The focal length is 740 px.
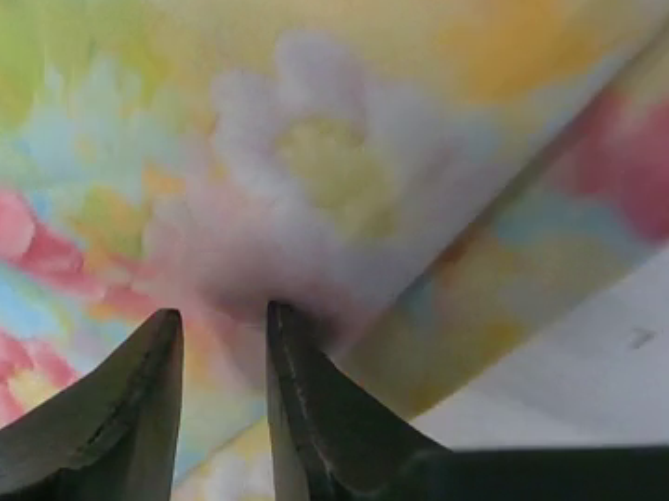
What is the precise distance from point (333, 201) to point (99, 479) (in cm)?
6.7

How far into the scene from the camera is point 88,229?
150 mm

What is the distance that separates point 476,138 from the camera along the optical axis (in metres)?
0.11

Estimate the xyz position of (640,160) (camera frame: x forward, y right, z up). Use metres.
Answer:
(0.108, 0.043, 0.013)

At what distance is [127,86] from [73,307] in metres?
0.07

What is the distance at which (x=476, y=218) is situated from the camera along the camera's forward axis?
0.401 feet

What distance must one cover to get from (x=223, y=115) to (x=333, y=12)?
0.092ft

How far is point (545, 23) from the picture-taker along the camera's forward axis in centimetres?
10.0

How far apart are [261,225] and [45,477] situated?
0.260 feet

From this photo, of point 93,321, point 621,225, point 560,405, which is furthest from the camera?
point 93,321

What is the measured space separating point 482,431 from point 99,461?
0.311ft

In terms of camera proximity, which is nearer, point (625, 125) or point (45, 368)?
point (625, 125)

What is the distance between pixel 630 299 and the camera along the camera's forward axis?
0.400 ft

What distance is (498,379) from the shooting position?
142mm

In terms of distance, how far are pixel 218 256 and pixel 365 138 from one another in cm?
4.3

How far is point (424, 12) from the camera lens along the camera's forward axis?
10.4 centimetres

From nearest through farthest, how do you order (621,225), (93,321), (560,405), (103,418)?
1. (103,418)
2. (621,225)
3. (560,405)
4. (93,321)

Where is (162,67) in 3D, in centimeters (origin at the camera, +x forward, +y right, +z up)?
(12.2, -2.9, 3.1)

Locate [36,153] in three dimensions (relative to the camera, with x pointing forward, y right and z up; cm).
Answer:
(14.3, -6.0, 2.0)

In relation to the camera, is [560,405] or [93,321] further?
[93,321]

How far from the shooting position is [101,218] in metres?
0.15

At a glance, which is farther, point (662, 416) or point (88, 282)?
point (88, 282)

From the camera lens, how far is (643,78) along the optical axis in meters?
0.10
